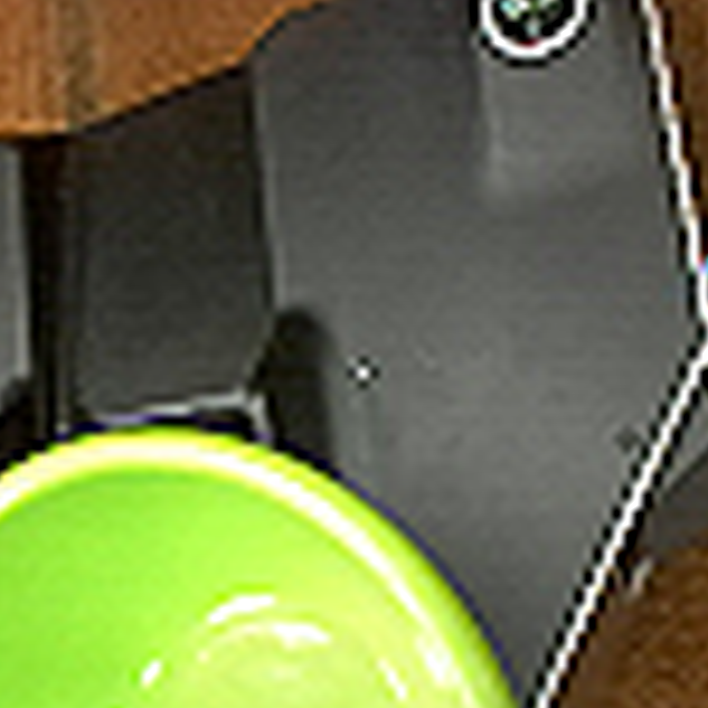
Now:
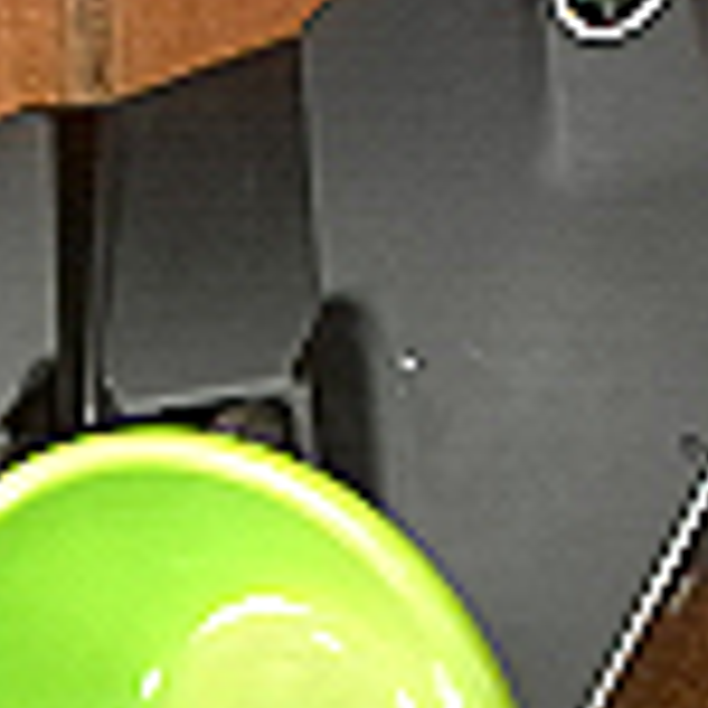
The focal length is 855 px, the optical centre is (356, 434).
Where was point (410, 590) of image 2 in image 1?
moved
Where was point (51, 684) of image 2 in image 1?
moved
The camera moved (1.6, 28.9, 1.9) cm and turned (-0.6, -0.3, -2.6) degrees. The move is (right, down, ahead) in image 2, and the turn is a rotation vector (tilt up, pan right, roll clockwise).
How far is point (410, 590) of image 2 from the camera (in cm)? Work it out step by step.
Match in image 1: it moved, so can't triangulate
Estimated depth ≈ 15.2 cm
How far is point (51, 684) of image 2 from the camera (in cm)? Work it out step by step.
Match in image 1: it moved, so can't triangulate
Estimated depth ≈ 16.1 cm
